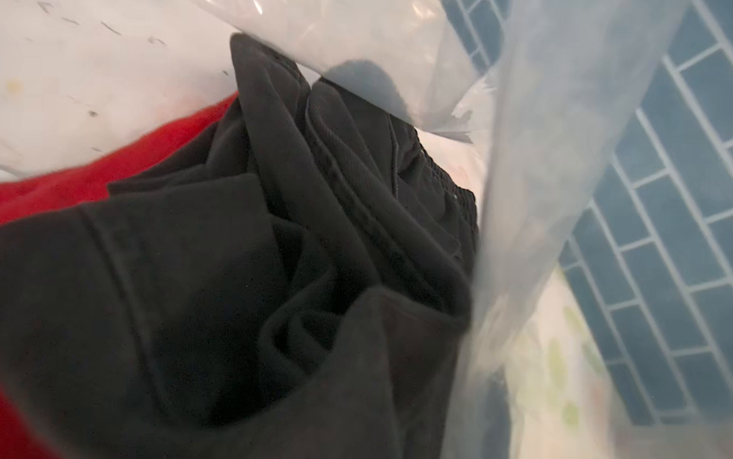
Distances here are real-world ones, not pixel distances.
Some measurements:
[INFO] the point at <93, 43> → the point at <550, 405> length: 0.44 m.
[INFO] the point at <131, 108>/the point at <693, 446> farther from lens: The point at <693, 446>.
[INFO] the point at <93, 43> camera distance: 0.19 m.
